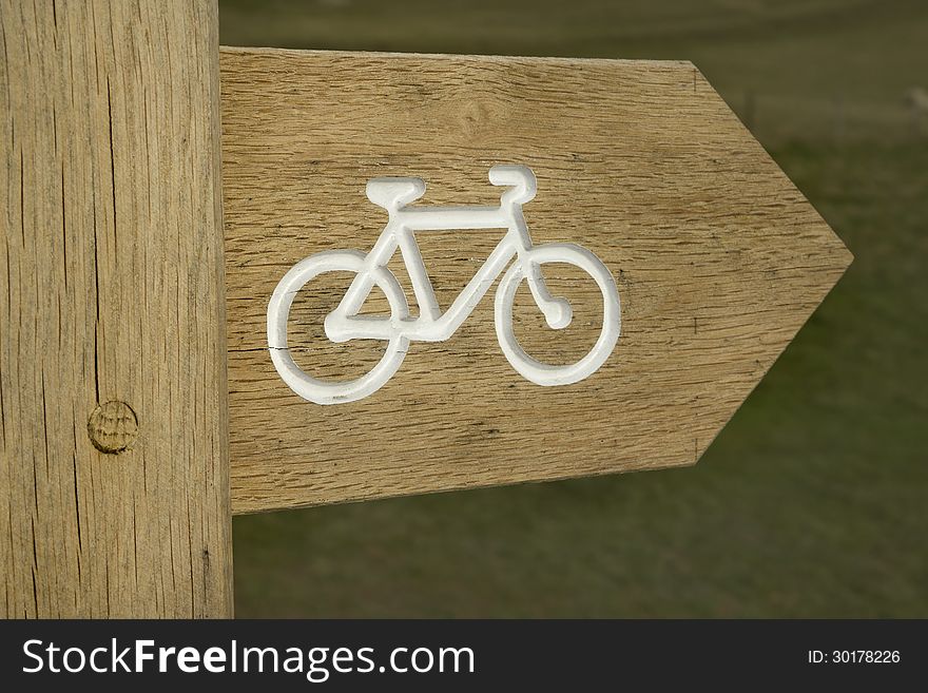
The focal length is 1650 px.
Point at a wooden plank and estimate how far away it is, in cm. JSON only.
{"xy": [592, 192], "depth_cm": 66.8}
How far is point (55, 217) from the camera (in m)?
0.56
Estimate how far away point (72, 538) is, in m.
0.57
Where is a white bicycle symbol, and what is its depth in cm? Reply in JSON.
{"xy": [426, 299], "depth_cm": 64.2}
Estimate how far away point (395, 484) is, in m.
0.64
